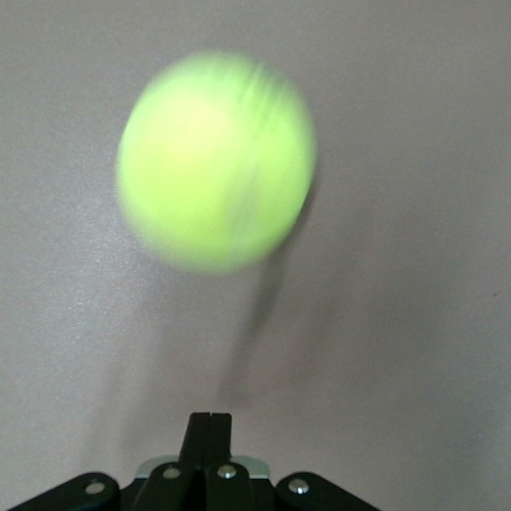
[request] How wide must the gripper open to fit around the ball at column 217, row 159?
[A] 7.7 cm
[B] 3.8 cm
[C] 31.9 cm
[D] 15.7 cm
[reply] [A]
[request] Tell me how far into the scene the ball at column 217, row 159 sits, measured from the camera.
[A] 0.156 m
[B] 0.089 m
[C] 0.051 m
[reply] [A]
